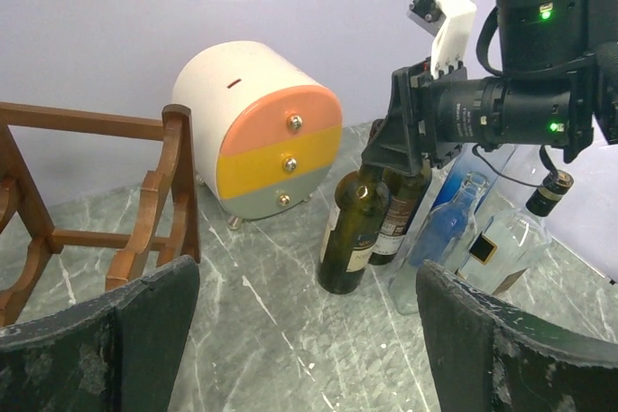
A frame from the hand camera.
Input: In the camera view, does sliding the labelled bottle at pixel [507, 248] toward the gold-labelled bottle at pixel [361, 196] mean moving it right or left?
(A) right
(B) left
Output: B
Input: Measuring the gold-labelled bottle at pixel [361, 196]'s sideways offset from the gripper along the camera's left-to-right axis, is it negative or positive?
(A) negative
(B) positive
Output: B
Input: What sign is the labelled bottle at pixel [507, 248]'s horizontal offset from centre if rightward counts as positive, negative or positive?
(A) positive
(B) negative
Output: A
